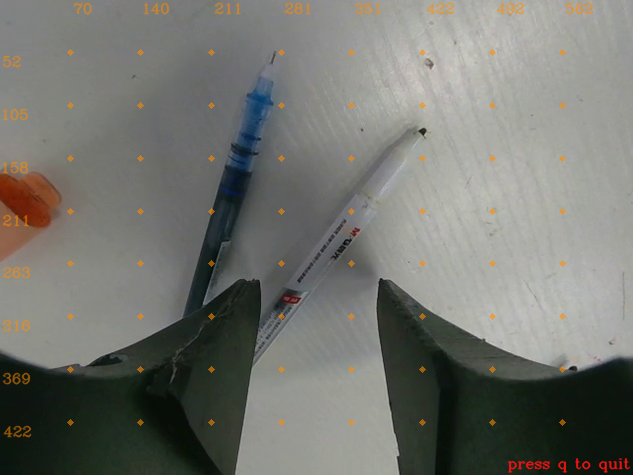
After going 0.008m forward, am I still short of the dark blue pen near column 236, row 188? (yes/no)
yes
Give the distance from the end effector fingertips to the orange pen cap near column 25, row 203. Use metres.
Measured from the fingertips, the orange pen cap near column 25, row 203 is 0.11m away.
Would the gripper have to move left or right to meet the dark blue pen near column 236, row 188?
Compared with the jaws, the dark blue pen near column 236, row 188 is off to the left.
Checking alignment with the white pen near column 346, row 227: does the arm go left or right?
The lateral correction needed for the white pen near column 346, row 227 is to the right.
